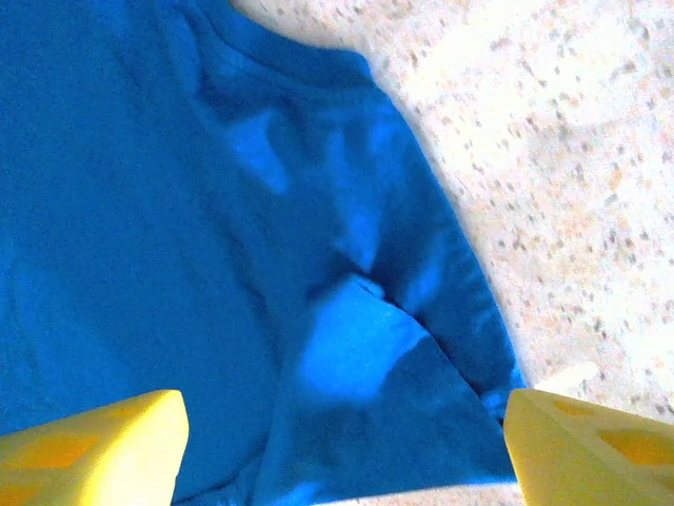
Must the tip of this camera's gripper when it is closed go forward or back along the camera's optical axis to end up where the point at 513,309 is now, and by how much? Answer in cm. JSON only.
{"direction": "forward", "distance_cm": 8.6}

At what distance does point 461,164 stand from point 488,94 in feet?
0.095

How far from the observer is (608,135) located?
0.149m

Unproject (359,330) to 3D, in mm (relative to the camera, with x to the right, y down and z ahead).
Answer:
(10, 36, 206)

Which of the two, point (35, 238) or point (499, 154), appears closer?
point (499, 154)

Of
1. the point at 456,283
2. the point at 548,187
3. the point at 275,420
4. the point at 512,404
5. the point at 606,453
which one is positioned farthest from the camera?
the point at 275,420

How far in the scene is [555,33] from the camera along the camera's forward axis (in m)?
0.149

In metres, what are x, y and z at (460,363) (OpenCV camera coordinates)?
(0.056, 0.049, 0.190)

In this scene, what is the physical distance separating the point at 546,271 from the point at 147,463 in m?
0.156

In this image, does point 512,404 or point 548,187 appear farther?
point 548,187

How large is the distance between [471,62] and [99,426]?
0.170m

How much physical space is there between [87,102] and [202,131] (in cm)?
9.9

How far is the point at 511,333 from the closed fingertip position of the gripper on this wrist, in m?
0.116

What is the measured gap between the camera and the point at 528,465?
84 mm

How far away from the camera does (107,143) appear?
265 mm

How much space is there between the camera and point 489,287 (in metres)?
0.181

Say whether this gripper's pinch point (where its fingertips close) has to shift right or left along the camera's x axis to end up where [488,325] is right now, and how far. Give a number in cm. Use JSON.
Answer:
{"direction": "right", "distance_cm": 6.5}

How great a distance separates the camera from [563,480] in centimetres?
7.1

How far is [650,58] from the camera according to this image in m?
0.139

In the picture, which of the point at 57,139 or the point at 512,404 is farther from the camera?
the point at 57,139

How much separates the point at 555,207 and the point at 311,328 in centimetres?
12.7

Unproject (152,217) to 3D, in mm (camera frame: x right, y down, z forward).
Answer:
(-119, -25, 263)

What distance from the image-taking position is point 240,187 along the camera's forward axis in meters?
0.226

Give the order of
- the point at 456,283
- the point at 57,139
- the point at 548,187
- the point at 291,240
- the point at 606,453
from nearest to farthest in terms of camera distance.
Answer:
the point at 606,453
the point at 548,187
the point at 456,283
the point at 291,240
the point at 57,139

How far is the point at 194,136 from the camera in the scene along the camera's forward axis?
0.231 meters

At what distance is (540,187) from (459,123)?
4.1 cm

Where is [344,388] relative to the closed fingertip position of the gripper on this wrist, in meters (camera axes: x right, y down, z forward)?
(0.002, 0.035, 0.125)
